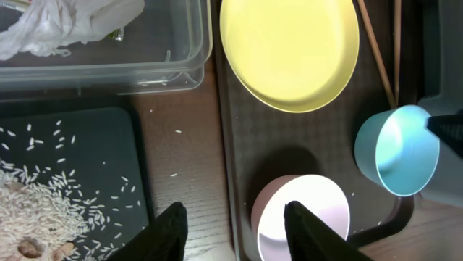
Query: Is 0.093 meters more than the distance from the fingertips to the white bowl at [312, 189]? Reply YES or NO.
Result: NO.
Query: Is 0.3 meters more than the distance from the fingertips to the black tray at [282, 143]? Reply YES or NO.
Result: YES.
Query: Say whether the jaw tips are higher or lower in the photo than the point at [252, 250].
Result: Higher.
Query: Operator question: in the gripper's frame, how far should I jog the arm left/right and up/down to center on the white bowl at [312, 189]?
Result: Right: 0.097 meters; down: 0.118 meters.
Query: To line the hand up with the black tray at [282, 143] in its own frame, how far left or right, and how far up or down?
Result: Right: 0.062 meters; down: 0.072 meters.
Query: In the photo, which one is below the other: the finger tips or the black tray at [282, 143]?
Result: The finger tips.
